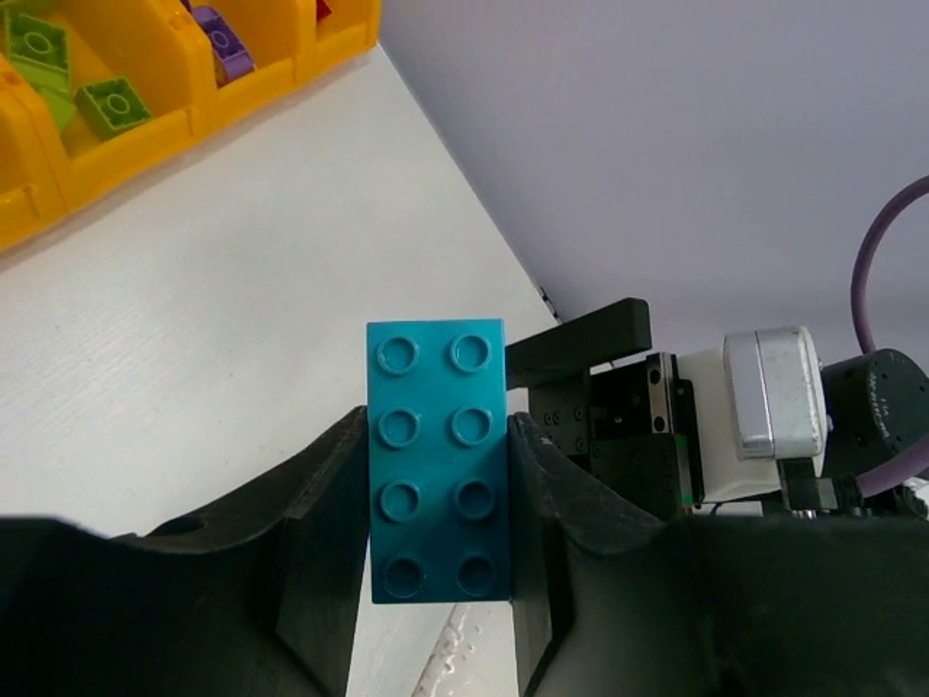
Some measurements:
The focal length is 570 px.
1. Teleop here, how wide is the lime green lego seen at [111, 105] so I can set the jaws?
approx. 3.7 centimetres
